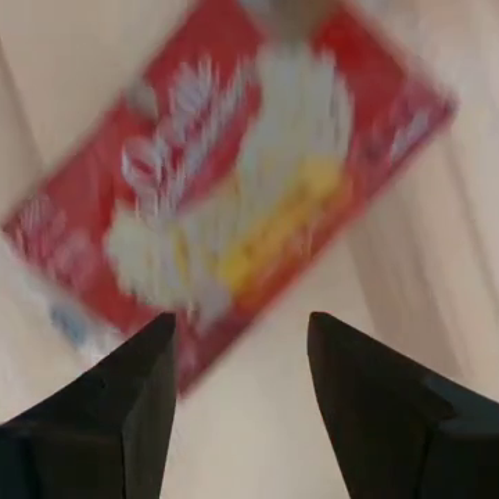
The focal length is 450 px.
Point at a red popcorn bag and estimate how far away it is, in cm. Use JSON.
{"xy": [266, 126], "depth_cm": 17.6}
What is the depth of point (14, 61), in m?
0.194
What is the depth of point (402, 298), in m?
0.187
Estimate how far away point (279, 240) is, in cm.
17.9
